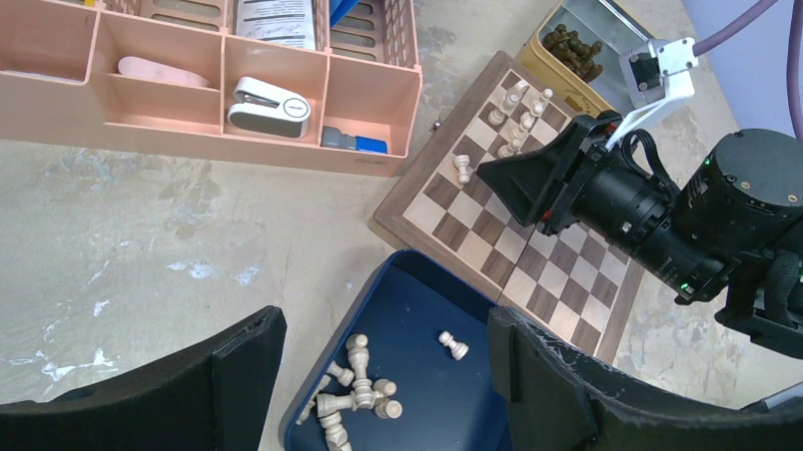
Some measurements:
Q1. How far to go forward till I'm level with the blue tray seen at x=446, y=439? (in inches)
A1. Around 1.8 inches to go.

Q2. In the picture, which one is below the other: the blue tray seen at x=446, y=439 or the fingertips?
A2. In the picture, the blue tray seen at x=446, y=439 is below the fingertips.

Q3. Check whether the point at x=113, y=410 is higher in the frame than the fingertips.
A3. No.

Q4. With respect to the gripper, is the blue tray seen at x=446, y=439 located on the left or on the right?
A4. Right, judging by the image.

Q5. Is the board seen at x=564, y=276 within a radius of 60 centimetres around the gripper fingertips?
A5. yes

